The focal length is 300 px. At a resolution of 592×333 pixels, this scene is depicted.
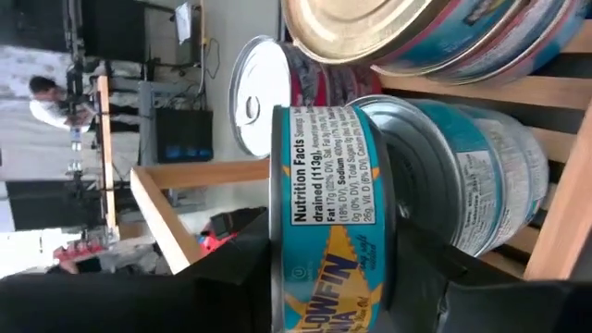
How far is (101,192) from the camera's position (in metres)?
2.613

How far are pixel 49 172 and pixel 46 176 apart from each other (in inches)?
1.64

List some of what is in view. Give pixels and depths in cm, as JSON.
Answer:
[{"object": "teal-labelled tin", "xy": [328, 222], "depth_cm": 7.9}]

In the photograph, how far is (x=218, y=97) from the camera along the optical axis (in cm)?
250.9

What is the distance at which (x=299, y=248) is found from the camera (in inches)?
3.08

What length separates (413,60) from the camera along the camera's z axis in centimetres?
10.7

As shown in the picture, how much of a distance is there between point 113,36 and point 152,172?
9.142ft

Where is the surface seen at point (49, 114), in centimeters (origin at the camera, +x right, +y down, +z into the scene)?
(-217.5, -48.3, 258.6)

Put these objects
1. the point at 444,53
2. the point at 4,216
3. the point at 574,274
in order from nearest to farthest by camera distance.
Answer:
the point at 444,53
the point at 574,274
the point at 4,216

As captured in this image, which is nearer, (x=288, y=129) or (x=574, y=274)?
(x=288, y=129)

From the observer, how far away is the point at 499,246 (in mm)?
179

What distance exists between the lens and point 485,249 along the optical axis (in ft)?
0.421

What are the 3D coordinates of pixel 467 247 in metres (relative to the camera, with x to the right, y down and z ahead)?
(0.066, 0.030, 0.116)

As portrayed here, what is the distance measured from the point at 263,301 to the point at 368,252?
0.030 meters

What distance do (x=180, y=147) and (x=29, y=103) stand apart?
1.472 m

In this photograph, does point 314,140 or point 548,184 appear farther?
point 548,184

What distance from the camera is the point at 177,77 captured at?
2959 mm

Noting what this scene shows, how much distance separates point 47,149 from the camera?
9.038 ft
